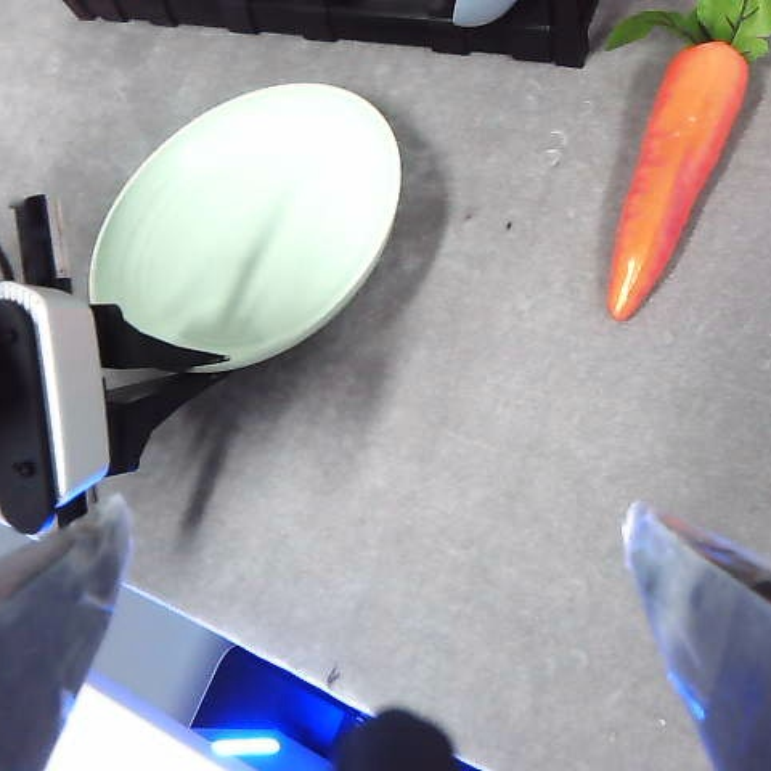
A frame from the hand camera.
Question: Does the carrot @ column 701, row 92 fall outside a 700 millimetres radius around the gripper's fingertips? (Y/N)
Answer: N

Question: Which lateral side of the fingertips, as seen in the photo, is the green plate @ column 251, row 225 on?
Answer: Left

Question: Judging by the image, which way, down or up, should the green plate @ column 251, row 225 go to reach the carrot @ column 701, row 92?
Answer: Up

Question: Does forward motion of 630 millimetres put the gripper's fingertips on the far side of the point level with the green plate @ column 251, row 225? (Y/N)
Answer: Y

